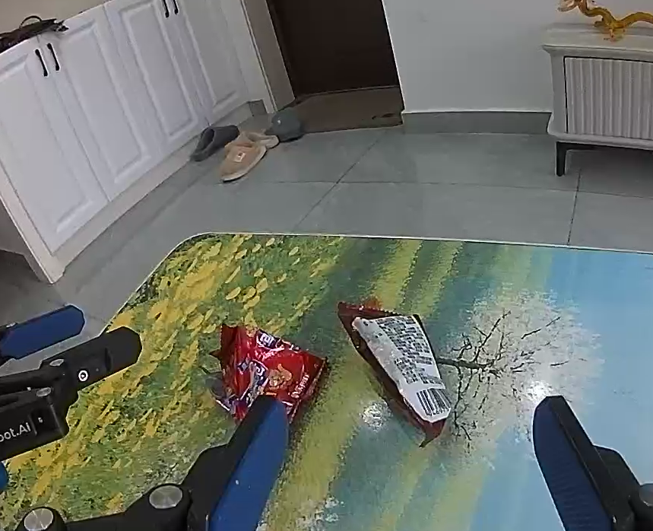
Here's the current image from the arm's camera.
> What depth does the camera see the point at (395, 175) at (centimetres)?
~152.4 cm
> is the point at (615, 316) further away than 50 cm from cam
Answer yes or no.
no
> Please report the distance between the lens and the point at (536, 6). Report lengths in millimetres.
~1202 mm
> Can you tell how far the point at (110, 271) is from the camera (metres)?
~1.651 m
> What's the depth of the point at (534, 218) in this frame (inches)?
~44.4 in
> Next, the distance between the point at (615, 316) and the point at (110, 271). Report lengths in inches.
~67.7 in
